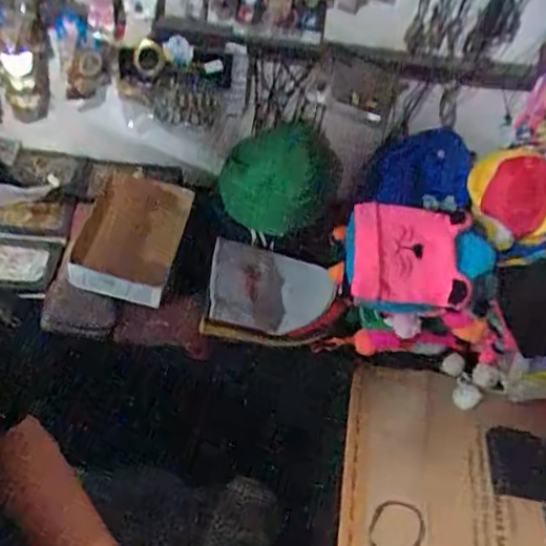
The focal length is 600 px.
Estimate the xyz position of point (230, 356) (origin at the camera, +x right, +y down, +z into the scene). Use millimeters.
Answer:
(-72, 141, 1024)

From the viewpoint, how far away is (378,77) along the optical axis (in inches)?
41.28

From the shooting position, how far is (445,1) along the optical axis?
3.497 ft

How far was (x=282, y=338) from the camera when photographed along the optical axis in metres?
1.035

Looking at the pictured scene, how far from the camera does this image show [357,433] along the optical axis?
0.953m

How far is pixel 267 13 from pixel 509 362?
0.722 meters

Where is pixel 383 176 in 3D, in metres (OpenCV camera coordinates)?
(0.221, -0.192, 1.201)

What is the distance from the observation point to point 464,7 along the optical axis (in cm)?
98.8

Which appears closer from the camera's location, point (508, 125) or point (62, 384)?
point (62, 384)

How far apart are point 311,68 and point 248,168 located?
0.235 metres

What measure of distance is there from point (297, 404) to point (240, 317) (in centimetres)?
17.5

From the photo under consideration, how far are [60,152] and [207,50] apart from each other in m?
0.397

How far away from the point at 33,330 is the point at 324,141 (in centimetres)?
64.5

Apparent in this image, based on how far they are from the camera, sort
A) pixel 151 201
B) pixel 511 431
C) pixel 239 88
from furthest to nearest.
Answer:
pixel 151 201 → pixel 239 88 → pixel 511 431

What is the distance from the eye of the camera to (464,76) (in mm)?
1125

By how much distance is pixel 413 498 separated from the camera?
0.907 metres

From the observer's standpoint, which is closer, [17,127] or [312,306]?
[312,306]

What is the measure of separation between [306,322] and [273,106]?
1.367 feet

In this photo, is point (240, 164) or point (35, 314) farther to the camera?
point (240, 164)

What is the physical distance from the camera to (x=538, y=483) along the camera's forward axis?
93.9cm

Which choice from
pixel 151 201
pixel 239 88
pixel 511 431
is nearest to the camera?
pixel 511 431

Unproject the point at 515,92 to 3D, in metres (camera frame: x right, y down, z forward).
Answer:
(0.457, -0.340, 1.130)

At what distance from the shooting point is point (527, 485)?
0.940m
